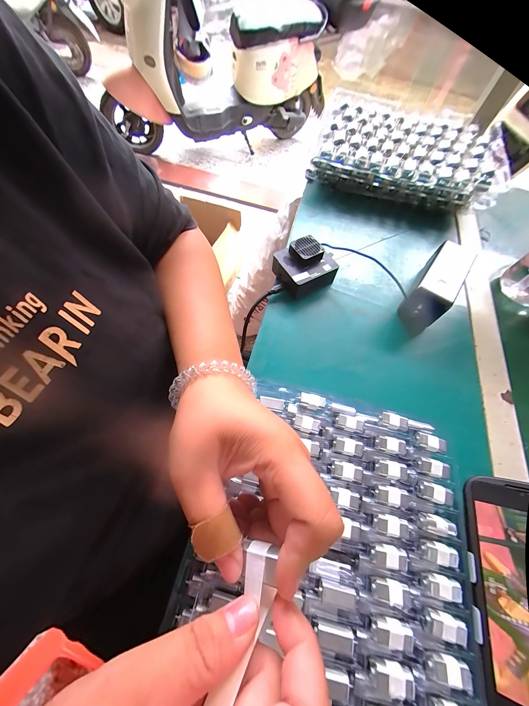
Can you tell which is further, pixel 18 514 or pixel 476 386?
pixel 476 386

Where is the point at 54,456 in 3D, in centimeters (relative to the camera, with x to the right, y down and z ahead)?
(-11.8, 5.8, 13.6)

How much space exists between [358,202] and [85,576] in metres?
0.623

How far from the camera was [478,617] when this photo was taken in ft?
0.648

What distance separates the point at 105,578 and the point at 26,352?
0.479 feet

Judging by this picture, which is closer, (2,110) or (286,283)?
(2,110)

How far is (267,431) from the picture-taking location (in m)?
0.123

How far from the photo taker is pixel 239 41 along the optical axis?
4.667ft

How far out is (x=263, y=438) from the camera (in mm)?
121

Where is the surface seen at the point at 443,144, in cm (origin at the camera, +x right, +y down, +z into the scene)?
(36.6, -42.6, 49.2)

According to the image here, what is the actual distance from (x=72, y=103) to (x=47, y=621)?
0.970 ft

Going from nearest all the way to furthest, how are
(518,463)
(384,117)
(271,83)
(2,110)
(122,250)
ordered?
(2,110) < (122,250) < (518,463) < (384,117) < (271,83)

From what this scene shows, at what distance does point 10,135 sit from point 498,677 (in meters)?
0.464

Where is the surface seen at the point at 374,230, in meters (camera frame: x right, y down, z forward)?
(0.204, -0.228, 0.449)

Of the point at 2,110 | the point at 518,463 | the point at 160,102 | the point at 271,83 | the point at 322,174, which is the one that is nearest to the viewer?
the point at 2,110

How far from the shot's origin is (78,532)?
14.5 centimetres

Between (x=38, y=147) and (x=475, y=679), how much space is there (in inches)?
17.64

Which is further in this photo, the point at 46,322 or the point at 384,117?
the point at 384,117

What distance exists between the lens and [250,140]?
6.610 feet

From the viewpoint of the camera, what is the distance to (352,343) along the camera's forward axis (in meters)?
0.330

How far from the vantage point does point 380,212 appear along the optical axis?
0.475 m

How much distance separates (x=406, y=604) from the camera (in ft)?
0.628

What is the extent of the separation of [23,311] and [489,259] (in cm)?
67.2
